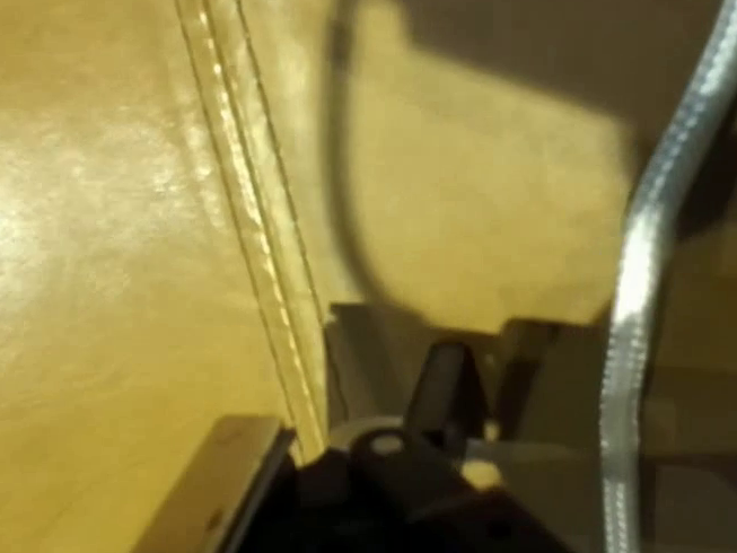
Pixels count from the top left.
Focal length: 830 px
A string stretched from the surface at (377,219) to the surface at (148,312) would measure 0.052 meters.
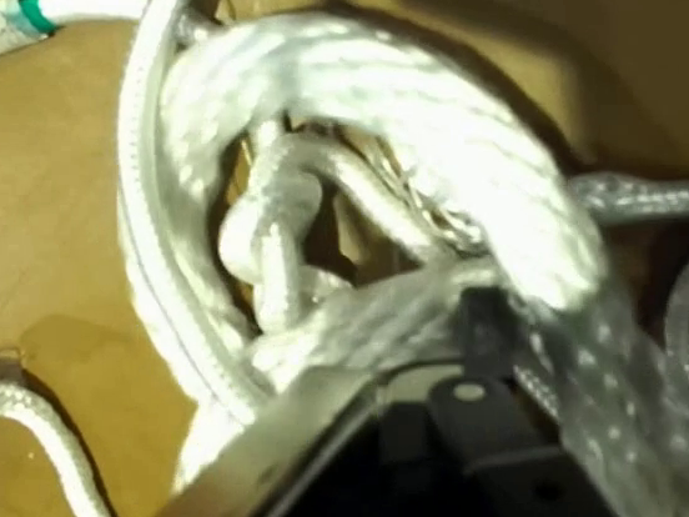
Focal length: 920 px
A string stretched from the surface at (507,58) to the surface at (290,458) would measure 0.084 meters.
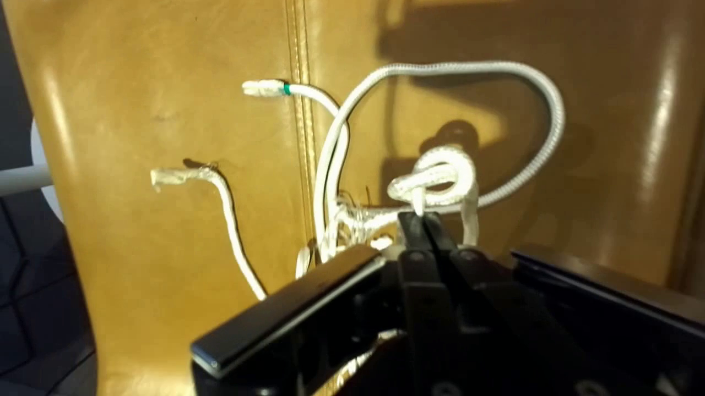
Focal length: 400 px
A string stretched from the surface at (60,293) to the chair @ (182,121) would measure 1.427 meters.
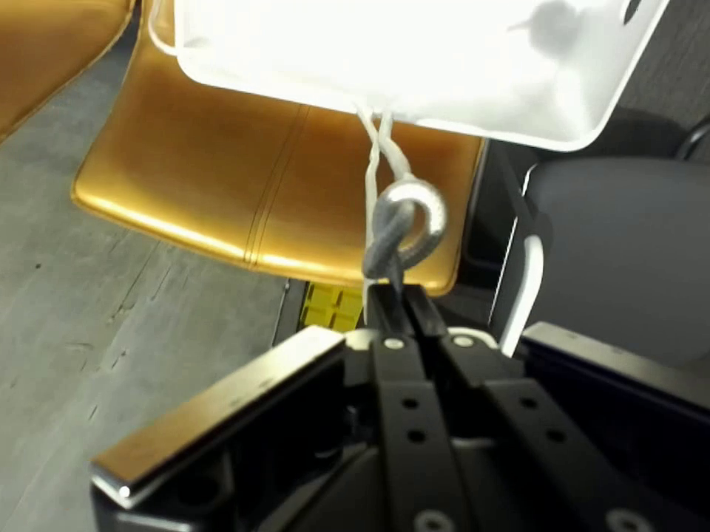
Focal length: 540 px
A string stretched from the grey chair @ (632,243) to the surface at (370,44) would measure 0.707 meters.
